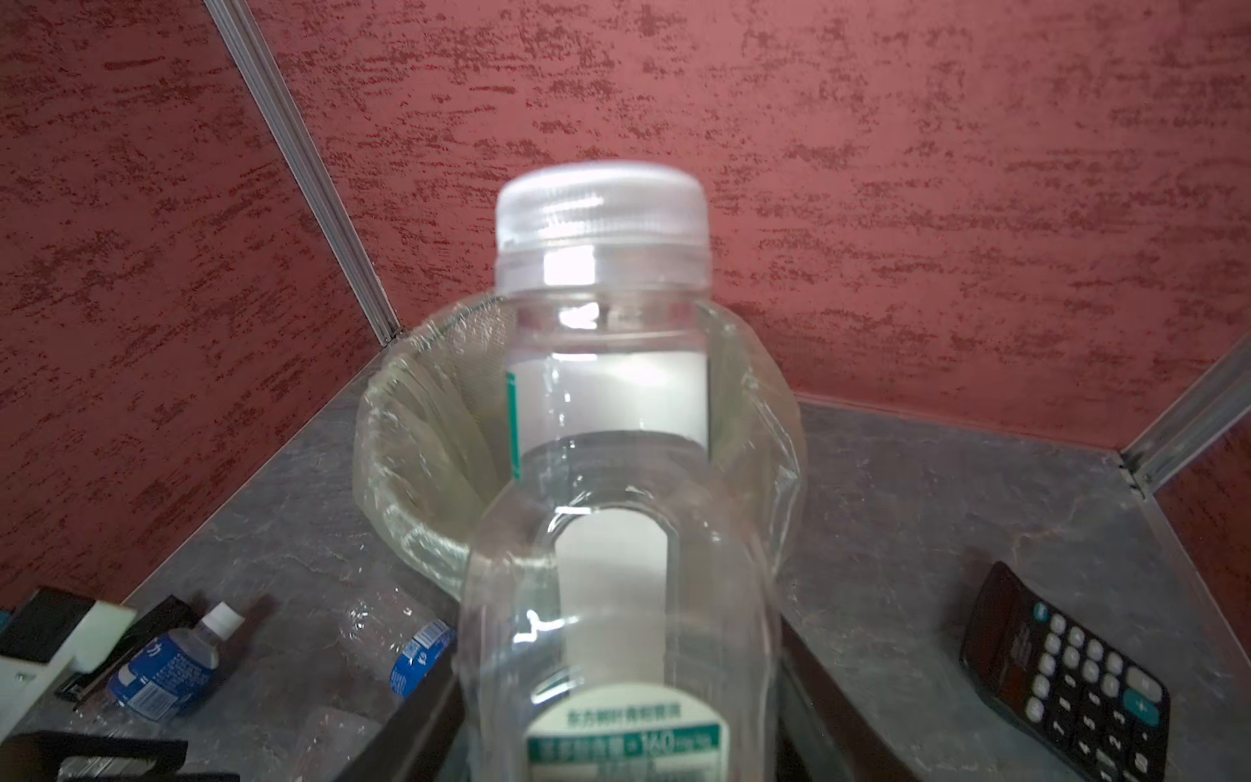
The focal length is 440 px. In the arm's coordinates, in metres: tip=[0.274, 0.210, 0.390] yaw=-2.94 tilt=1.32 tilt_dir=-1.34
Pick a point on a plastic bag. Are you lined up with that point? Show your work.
Plastic bag: at (432, 419)
Where the gripper would land if lowered straight down: below the image
Offset right in the image ≈ -0.157 m
Offset up in the image ≈ 0.195 m
Image right, in the arm's axes = (cos(yaw), sin(yaw)) = (cos(-2.94), sin(-2.94)) = (-0.980, -0.200)
Image up, in the arm's axes = (-sin(yaw), cos(yaw)) = (0.200, -0.980)
Move = offset right × image right + offset up × image up = -0.157 × (-0.980, -0.200) + 0.195 × (0.200, -0.980) = (0.193, -0.160) m
Goal = tip + move = (0.274, 0.210) + (0.193, -0.160) = (0.467, 0.050) m
Length of the move = √(0.193² + (-0.160)²) = 0.251 m
Lined up (within 0.02 m)? 0.251 ≥ 0.02, so no
